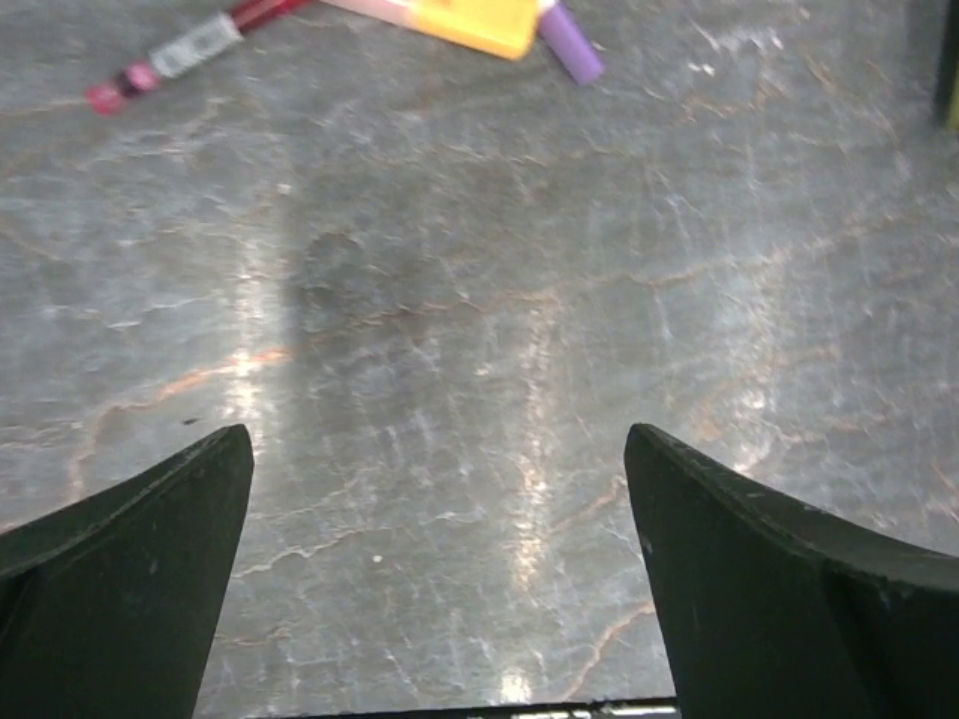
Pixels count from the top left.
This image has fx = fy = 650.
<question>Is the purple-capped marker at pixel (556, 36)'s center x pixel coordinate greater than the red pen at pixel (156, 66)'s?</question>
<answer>yes</answer>
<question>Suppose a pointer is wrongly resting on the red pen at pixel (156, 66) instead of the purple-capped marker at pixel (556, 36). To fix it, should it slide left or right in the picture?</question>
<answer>right</answer>
